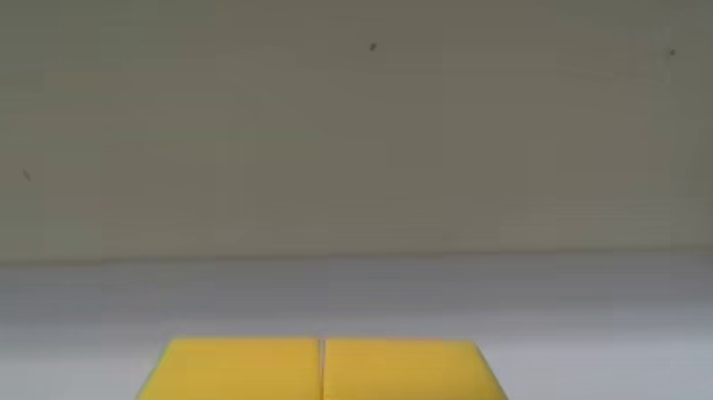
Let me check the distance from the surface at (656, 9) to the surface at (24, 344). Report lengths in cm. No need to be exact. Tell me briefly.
distance from the surface at (656, 9) to the surface at (24, 344) is roughly 30cm
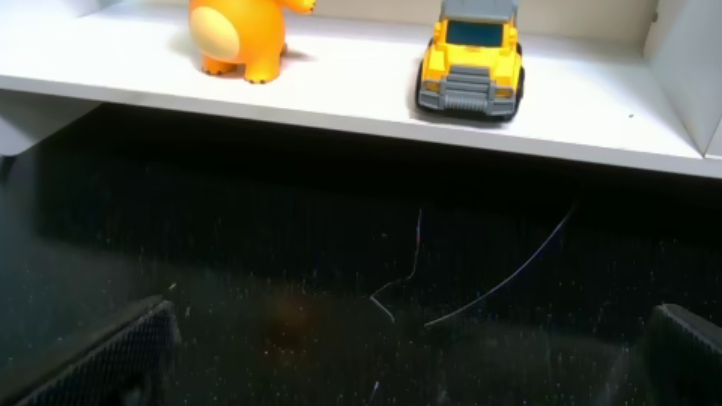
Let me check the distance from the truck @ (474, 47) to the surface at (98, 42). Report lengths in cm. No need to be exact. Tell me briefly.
distance from the truck @ (474, 47) to the surface at (98, 42) is roughly 33cm
